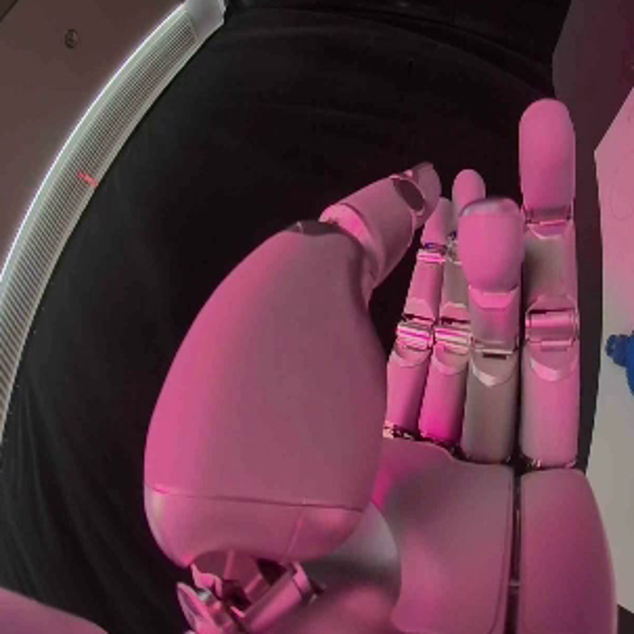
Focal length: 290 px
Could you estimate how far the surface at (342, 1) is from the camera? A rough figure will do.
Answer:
91 centimeters.
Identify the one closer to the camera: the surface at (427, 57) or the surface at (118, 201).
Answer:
The surface at (427, 57).
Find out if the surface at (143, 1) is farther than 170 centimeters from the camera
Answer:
No.
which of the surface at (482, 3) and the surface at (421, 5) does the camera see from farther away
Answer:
The surface at (421, 5).
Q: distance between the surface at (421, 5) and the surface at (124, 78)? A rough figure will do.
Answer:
129 centimeters.
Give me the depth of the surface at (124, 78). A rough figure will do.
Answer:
95 centimeters.
